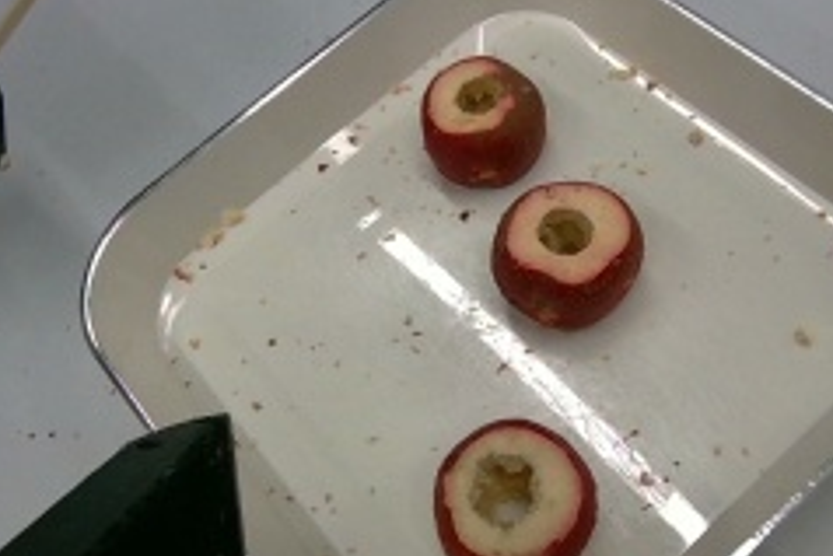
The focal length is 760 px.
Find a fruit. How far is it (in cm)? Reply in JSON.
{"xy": [516, 484], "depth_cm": 14.1}
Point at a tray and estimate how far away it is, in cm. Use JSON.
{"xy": [292, 302], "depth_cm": 18.1}
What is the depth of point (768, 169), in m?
0.173
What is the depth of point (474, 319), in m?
0.171
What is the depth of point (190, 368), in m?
0.179
